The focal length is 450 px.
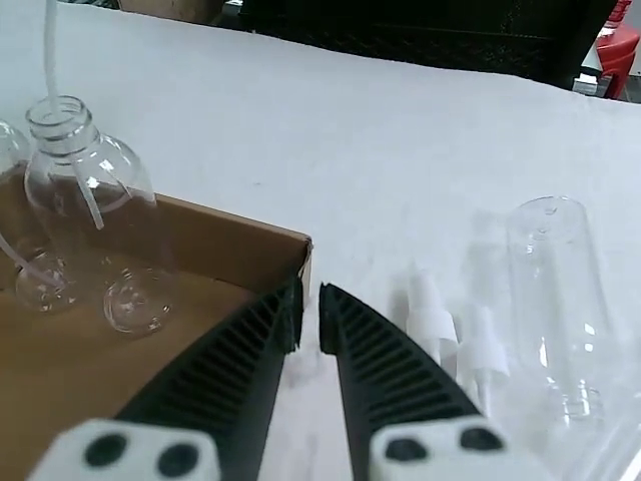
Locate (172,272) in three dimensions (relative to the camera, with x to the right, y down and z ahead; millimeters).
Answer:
(-74, 19, 240)

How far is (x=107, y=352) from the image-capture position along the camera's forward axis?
216 mm

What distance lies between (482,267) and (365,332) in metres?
0.167

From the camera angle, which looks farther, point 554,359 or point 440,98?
point 440,98

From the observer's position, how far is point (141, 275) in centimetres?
23.1

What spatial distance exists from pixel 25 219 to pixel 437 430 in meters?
0.210

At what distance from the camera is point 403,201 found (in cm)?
28.9

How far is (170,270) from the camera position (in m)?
0.237

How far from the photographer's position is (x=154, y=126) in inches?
13.11

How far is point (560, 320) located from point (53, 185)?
238 millimetres

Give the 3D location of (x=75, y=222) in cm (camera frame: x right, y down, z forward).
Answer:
(-8.8, -0.5, 16.8)

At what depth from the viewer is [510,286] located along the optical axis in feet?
0.819

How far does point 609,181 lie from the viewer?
0.308 m

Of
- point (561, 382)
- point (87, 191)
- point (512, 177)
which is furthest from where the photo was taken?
point (512, 177)

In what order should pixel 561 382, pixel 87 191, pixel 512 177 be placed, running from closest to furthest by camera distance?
pixel 87 191
pixel 561 382
pixel 512 177

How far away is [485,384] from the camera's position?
0.204 metres

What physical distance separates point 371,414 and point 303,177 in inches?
9.03

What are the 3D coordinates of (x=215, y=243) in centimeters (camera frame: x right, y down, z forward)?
(-4.7, 0.3, 21.8)

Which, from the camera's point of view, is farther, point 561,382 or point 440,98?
point 440,98

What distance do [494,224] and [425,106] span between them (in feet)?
0.410

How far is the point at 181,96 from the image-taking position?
0.358 m

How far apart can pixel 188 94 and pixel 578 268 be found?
11.72 inches

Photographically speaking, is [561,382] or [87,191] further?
[561,382]
